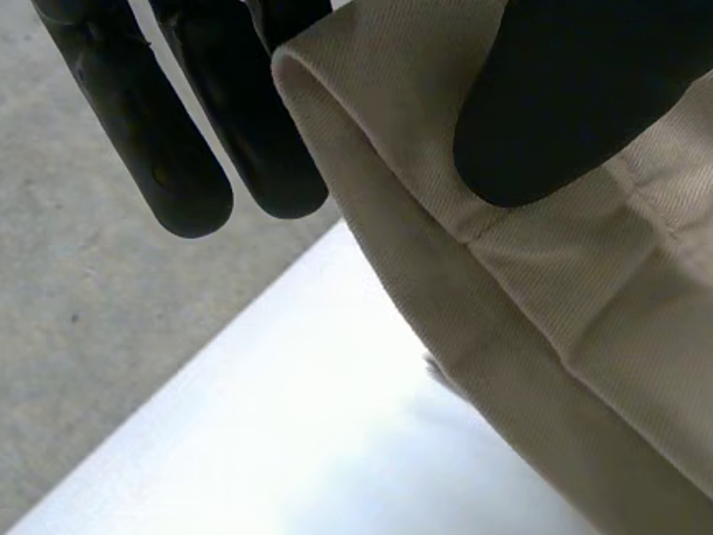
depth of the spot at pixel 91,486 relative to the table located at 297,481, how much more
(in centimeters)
around 16.2 centimeters
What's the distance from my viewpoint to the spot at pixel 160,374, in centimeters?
around 60.3 centimeters
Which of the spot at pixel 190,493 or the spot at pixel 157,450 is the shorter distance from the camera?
the spot at pixel 190,493
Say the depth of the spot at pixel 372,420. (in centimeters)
around 36.7 centimeters
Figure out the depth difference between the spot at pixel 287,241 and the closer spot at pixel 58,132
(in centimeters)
around 10.7 centimeters
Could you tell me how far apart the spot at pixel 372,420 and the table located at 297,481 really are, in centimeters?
around 5.4 centimeters
